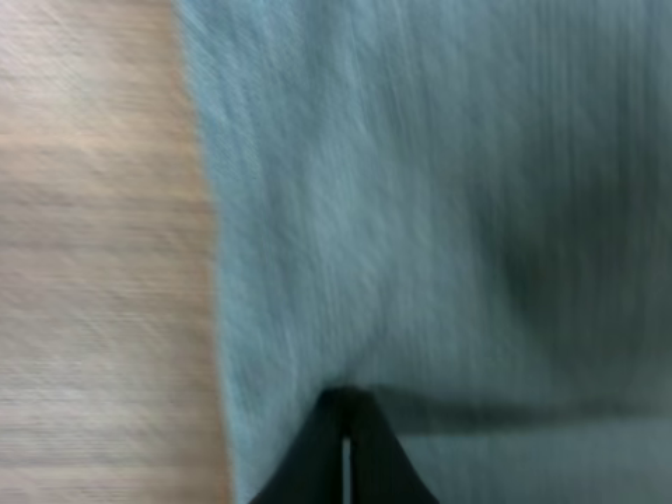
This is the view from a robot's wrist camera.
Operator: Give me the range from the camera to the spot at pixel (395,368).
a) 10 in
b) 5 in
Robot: b) 5 in
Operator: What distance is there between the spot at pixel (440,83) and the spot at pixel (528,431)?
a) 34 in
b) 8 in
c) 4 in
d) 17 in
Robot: c) 4 in
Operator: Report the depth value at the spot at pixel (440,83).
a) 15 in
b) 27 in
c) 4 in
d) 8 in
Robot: c) 4 in
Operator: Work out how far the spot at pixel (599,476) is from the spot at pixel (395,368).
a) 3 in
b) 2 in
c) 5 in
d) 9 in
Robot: a) 3 in
